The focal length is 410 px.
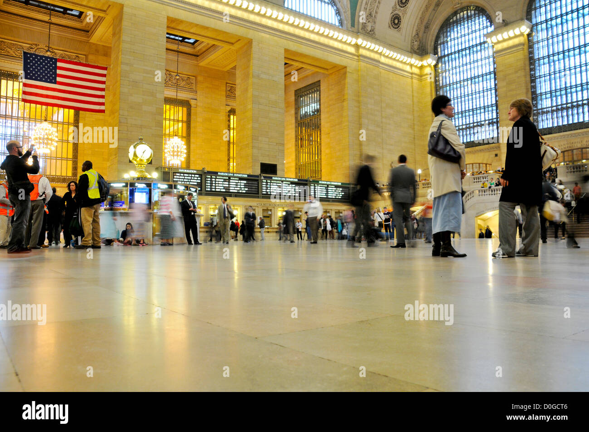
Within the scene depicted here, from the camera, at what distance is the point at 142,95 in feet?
58.1

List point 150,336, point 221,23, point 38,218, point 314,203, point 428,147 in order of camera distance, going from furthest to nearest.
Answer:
point 221,23, point 314,203, point 38,218, point 428,147, point 150,336

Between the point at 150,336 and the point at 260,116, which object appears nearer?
the point at 150,336

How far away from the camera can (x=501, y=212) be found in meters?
4.75

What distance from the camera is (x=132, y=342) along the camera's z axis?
1129 mm

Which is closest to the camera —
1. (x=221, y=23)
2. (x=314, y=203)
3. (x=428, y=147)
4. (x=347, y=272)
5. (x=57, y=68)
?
(x=347, y=272)

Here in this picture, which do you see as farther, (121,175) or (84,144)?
(84,144)

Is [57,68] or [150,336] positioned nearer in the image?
[150,336]

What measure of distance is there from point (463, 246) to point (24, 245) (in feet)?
25.3

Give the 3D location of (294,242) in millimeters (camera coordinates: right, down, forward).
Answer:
(-7, 909, 13867)

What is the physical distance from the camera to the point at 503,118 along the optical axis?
25.4 metres

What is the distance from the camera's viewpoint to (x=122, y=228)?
1129cm

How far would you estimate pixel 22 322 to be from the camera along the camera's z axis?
1428mm

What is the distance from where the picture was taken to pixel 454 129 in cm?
490

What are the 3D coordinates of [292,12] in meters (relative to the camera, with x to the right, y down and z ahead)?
(-0.13, -11.06, 22.05)

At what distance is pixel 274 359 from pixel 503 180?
4556mm

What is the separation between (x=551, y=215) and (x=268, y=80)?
17050 millimetres

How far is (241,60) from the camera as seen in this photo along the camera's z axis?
21.6m

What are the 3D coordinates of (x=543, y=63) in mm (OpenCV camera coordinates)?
(15137, -9228, 24644)

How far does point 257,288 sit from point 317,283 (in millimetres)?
415

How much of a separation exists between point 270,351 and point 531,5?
3119cm

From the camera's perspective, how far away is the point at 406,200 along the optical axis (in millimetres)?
7373

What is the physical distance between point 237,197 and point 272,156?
3.25 metres
